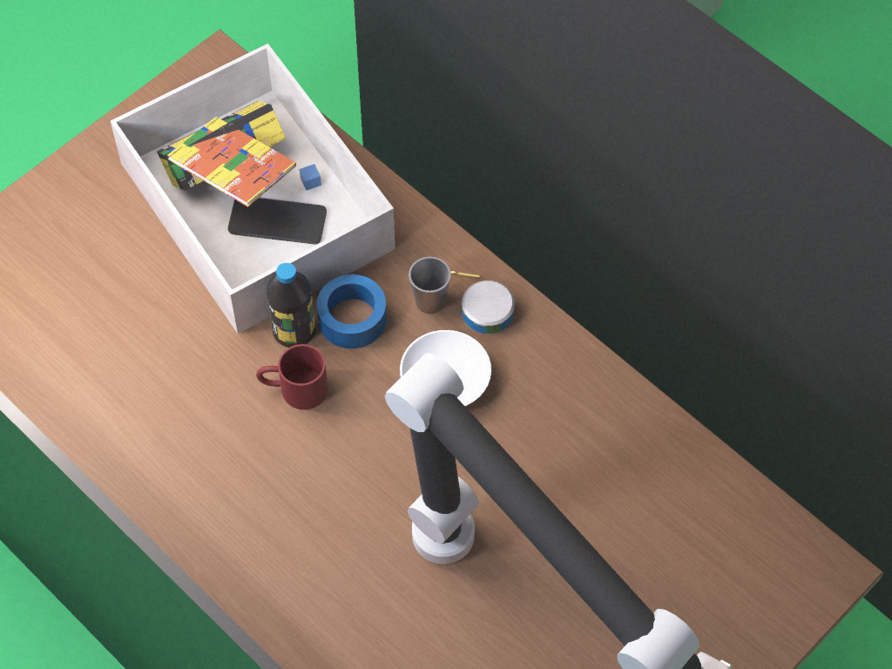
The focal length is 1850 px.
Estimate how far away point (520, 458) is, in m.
2.868
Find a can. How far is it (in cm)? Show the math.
Location: (488, 307)
Edge pixels: (488, 280), (488, 333)
Size in pixels = 333 − 280 = 53 px
True size ≈ 8.8 cm
Depth = focal length × true size / size in pixels = 1850 × 8.8 / 53 = 307.2 cm
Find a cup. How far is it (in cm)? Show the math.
Location: (429, 283)
Edge pixels: (429, 257), (429, 313)
Size in pixels = 313 − 257 = 56 px
True size ≈ 9.0 cm
Depth = focal length × true size / size in pixels = 1850 × 9.0 / 56 = 297.3 cm
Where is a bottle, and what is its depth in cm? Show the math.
Location: (290, 307)
Edge pixels: (268, 307), (312, 301)
Size in pixels = √((312 − 268)² + (307 − 301)²) = 44 px
True size ≈ 6.9 cm
Depth = focal length × true size / size in pixels = 1850 × 6.9 / 44 = 290.1 cm
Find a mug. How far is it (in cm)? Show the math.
Location: (300, 376)
Edge pixels: (280, 358), (326, 395)
Size in pixels = √((326 − 280)² + (395 − 358)²) = 59 px
True size ≈ 9.3 cm
Depth = focal length × true size / size in pixels = 1850 × 9.3 / 59 = 291.6 cm
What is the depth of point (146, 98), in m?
3.218
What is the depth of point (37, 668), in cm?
357.0
